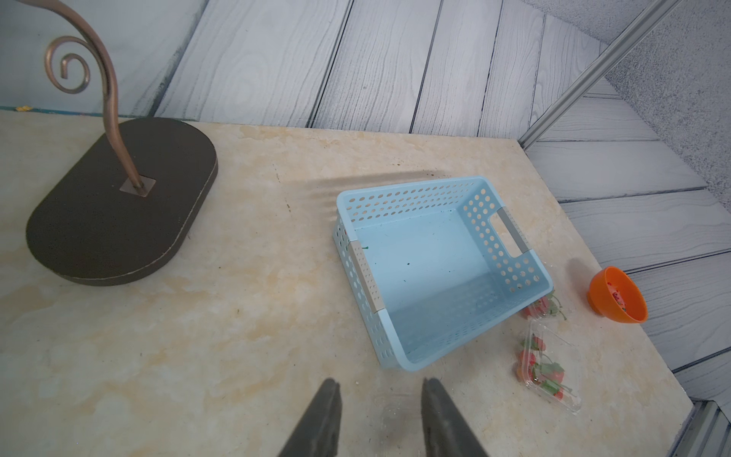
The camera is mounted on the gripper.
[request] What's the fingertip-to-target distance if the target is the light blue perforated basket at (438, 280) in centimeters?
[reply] 32.8 cm
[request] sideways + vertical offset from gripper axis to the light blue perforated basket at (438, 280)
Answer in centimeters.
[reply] 10.7 cm to the right, then 15.3 cm down
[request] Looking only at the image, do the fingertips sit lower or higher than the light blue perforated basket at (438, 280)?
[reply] lower
